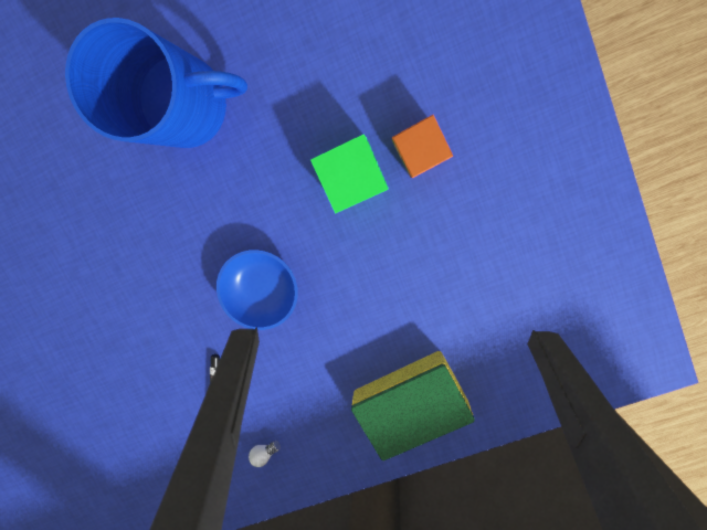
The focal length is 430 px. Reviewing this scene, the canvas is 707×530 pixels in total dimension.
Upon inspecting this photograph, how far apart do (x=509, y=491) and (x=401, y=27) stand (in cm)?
71.3

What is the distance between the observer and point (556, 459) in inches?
28.95

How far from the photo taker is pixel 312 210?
42.3cm

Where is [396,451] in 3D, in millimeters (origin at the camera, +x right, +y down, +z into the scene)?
(43, 188, 432)

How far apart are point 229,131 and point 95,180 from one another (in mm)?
150

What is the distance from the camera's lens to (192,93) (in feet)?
1.110

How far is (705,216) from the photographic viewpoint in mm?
1043

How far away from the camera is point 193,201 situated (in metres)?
0.431

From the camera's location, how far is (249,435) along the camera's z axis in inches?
19.07

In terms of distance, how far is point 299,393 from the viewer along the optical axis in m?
0.468

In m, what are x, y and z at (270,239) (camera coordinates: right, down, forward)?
(-0.085, -0.026, 0.433)

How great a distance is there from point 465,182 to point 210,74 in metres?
0.239

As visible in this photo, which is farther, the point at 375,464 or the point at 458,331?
the point at 375,464

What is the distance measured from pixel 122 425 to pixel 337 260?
32.3 cm

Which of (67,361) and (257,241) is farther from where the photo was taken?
(67,361)

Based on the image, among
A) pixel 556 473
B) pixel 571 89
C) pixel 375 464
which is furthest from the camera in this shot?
pixel 556 473

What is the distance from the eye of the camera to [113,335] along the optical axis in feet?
1.545
